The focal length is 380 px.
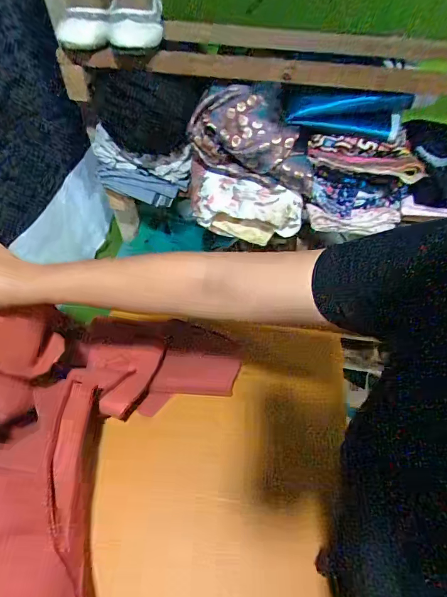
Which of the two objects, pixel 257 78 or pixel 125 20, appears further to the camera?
pixel 257 78

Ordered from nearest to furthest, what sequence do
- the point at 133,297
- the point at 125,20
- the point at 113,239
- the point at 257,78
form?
the point at 133,297 < the point at 125,20 < the point at 257,78 < the point at 113,239

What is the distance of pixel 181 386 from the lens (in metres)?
0.67

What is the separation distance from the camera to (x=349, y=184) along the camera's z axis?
689 mm

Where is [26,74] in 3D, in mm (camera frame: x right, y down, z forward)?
(-331, -375, 629)

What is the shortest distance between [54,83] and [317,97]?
455 millimetres

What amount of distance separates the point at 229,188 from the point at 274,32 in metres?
0.32

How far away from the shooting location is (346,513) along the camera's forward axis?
0.47m

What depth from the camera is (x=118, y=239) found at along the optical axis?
1070mm

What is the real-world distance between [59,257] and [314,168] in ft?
2.07

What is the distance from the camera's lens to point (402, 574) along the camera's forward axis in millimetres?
414

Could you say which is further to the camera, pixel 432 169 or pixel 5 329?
pixel 432 169

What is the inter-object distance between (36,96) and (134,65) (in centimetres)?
19.5

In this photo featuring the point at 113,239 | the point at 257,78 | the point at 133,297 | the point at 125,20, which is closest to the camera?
the point at 133,297

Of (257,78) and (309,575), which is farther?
(257,78)

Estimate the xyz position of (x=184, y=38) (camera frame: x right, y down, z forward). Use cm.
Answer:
(-7.3, -49.1, 71.1)

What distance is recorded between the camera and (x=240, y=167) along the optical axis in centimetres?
66.7

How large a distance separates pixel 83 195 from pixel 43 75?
333mm

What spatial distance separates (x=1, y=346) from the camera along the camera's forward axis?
49.9 centimetres

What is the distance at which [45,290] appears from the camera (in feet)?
1.32

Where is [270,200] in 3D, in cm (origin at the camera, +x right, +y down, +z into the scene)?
(8.5, -18.0, 68.6)

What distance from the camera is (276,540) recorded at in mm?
527

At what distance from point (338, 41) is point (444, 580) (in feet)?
2.82
